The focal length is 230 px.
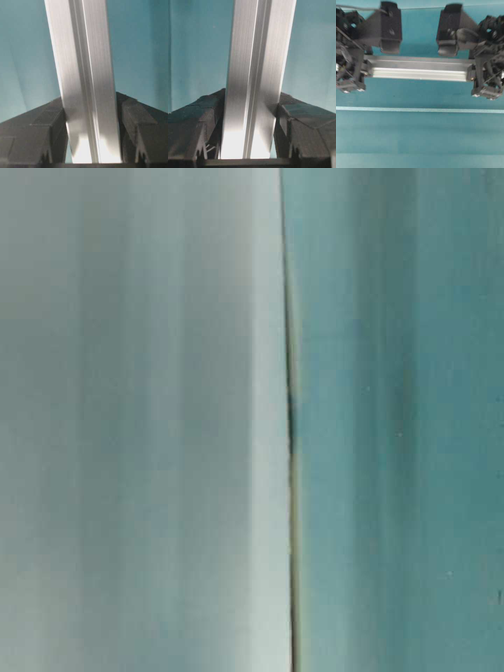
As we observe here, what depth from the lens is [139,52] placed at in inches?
17.95

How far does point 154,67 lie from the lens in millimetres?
460

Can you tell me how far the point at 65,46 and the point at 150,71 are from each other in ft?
1.252

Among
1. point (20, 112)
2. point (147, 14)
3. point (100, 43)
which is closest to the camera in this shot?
point (100, 43)

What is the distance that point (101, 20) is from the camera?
109mm

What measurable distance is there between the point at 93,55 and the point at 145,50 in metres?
0.363

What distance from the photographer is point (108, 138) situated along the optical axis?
0.406ft

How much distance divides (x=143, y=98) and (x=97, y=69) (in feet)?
1.276

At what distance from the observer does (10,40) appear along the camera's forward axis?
0.466m

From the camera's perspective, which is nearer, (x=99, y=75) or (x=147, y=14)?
(x=99, y=75)

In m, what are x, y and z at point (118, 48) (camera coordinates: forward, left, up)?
(0.457, -0.069, 0.072)

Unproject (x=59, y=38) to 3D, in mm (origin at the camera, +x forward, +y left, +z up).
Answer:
(111, 12, 22)

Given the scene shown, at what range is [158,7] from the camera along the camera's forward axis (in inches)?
16.71

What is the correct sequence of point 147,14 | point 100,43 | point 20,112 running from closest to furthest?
point 100,43 → point 147,14 → point 20,112

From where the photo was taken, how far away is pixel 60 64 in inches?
4.50

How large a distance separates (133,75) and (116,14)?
0.127m

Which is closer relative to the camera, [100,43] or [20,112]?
[100,43]

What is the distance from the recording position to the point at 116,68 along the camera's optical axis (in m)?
0.469

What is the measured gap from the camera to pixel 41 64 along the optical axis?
0.479 meters

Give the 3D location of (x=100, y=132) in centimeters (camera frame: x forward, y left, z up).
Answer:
(12.3, -0.9, -2.6)

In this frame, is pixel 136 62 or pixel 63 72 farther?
pixel 136 62

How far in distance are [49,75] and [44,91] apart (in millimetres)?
38
